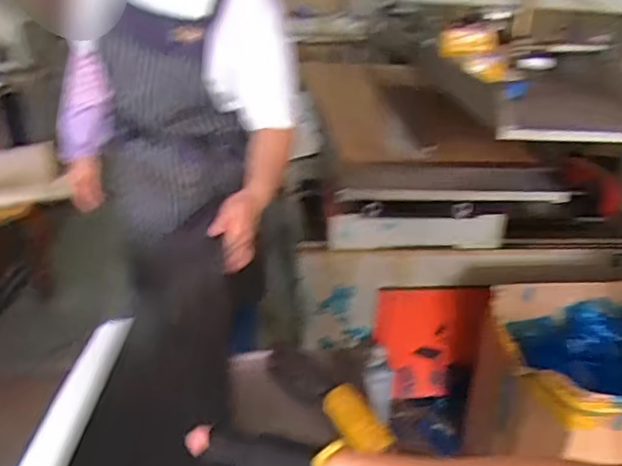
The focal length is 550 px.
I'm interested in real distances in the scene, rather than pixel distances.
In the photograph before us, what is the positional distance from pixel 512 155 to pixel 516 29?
0.562 meters

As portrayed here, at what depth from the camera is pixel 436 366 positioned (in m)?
1.678

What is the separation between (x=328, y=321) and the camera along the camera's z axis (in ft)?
5.410

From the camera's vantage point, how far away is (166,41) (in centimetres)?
102.7

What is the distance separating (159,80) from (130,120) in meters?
0.123

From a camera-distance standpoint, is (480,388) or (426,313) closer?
(480,388)

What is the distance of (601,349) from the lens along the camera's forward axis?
128.2 cm

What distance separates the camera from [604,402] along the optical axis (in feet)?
3.289

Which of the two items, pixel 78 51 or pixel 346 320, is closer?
pixel 78 51

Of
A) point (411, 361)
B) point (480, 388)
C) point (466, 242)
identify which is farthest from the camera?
point (411, 361)

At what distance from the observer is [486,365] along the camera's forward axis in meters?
1.343

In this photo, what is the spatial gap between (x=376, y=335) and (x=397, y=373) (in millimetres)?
151

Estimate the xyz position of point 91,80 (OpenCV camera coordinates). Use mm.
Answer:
(-488, -340, 1256)

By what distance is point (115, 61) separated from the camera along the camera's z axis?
1.067 metres

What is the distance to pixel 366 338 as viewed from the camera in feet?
5.332

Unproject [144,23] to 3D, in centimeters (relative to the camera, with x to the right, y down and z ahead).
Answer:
(-31.4, -39.7, 106.2)

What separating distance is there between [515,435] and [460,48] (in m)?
1.114

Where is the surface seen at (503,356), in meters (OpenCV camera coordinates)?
(0.450, 0.288, 1.273)

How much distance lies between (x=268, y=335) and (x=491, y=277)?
30.56 inches

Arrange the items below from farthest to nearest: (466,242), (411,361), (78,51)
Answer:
(411,361)
(466,242)
(78,51)

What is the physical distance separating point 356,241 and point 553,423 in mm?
631

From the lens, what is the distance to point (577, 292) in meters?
1.378

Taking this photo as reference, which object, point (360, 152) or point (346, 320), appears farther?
point (346, 320)
